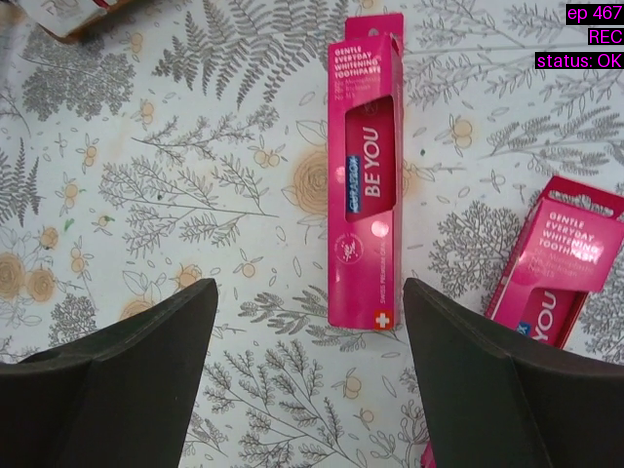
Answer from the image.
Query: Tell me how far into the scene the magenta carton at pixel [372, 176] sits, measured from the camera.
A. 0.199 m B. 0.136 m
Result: A. 0.199 m
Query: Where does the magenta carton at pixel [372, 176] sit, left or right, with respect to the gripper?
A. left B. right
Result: B. right
